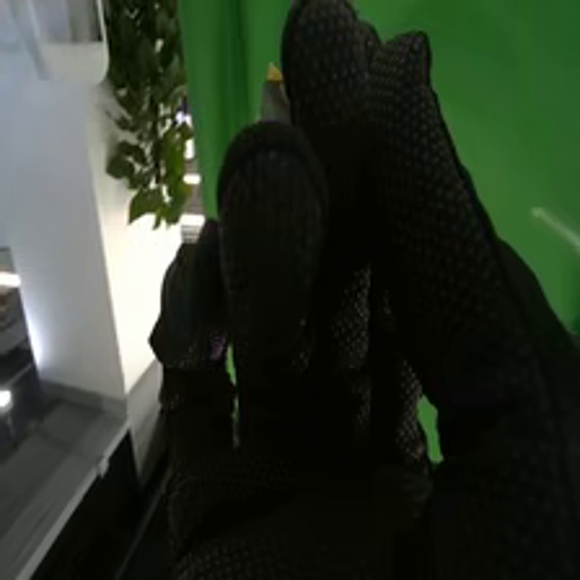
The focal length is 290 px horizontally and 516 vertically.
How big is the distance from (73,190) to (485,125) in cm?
293.3

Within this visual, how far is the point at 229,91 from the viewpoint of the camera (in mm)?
1168

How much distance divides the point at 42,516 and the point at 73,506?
0.657 feet

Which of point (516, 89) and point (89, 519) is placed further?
point (89, 519)

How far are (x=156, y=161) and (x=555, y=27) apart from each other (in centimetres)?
264.7

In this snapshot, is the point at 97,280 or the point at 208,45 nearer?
the point at 208,45

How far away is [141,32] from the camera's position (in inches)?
94.08

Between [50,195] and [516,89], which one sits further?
[50,195]

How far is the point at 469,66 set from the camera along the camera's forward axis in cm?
94.4

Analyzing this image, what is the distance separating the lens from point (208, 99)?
1.176 m

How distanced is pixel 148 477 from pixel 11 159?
6.882 feet

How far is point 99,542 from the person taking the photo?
261.6cm

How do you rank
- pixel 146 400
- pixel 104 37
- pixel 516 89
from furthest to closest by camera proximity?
pixel 146 400
pixel 104 37
pixel 516 89

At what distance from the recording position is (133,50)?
7.836 ft

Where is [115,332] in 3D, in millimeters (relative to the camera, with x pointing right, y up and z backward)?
(-1656, -235, -2709)

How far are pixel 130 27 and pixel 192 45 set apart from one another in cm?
165.5

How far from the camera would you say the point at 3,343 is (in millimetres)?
3516

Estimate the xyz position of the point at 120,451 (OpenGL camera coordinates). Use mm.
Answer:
(-1676, -896, -2821)

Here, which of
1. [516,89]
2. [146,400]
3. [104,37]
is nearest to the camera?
[516,89]

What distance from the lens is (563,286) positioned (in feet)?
3.349

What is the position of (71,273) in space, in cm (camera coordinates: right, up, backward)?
(-202.7, 7.6, -265.1)

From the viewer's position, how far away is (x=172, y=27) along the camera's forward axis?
2480mm

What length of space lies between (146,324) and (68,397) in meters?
0.880
